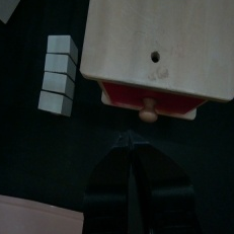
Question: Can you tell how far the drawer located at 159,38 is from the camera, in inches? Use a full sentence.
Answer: From the viewpoint of this photo, the drawer located at 159,38 is 6.2in away.

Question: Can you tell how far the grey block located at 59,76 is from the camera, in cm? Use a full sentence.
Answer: In this image, the depth of the grey block located at 59,76 is roughly 24.9cm.

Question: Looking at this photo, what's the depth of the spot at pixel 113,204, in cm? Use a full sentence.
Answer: Along the camera's viewing axis, the spot at pixel 113,204 is 7.0cm out.

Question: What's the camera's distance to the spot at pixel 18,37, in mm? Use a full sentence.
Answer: The distance from the camera to the spot at pixel 18,37 is 304mm.

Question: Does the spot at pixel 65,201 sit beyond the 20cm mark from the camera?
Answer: Yes

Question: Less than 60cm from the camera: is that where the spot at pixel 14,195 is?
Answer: Yes

